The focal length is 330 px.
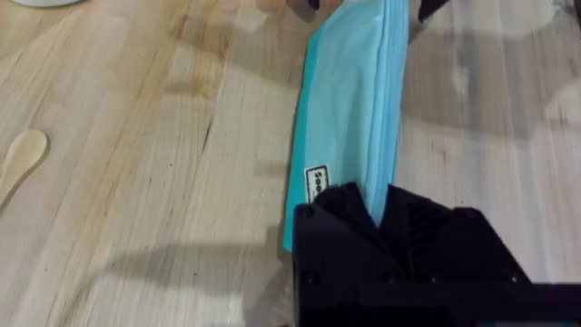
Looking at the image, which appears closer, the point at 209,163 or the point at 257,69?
the point at 209,163

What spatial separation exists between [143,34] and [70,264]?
0.676ft

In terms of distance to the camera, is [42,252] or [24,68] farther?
[24,68]

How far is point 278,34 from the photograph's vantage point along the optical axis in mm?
324

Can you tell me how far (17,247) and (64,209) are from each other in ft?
0.12

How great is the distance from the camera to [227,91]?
295mm

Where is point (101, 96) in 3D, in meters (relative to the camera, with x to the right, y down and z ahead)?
(-0.158, -0.059, 0.279)

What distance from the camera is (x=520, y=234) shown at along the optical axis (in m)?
0.28

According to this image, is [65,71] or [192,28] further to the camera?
[192,28]

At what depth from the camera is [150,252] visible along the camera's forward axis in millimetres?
242

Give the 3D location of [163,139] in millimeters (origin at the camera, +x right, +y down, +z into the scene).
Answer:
(-102, -23, 273)

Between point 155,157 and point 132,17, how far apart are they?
0.475 feet

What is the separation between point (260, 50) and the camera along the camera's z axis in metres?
0.32

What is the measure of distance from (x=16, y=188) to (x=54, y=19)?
159mm

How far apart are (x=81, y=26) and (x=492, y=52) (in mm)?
408

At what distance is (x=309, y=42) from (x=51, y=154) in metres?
0.24

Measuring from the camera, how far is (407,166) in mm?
291

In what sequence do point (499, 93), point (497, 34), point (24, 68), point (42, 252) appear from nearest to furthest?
point (42, 252) < point (24, 68) < point (499, 93) < point (497, 34)

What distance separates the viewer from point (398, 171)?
0.947ft

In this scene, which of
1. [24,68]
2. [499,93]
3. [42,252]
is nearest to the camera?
[42,252]

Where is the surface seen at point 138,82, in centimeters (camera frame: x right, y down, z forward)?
(-13.0, -7.4, 28.8)

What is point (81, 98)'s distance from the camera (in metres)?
0.28

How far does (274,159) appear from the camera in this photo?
0.28 metres
